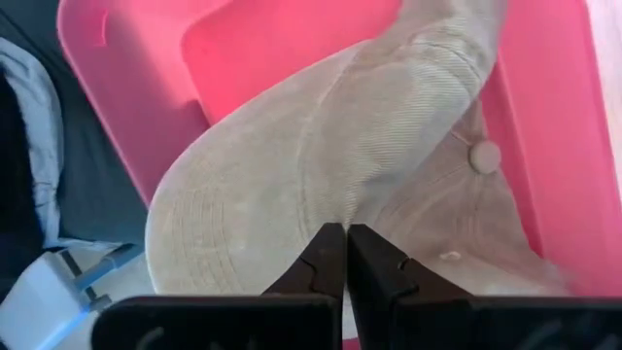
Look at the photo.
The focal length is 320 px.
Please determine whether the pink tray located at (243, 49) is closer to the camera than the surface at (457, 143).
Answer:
Nope.
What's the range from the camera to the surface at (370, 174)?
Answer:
About 11.7 centimeters.
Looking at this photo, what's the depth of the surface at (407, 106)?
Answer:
About 11.8 centimeters.
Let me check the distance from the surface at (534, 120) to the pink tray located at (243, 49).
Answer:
About 16.4 centimeters.
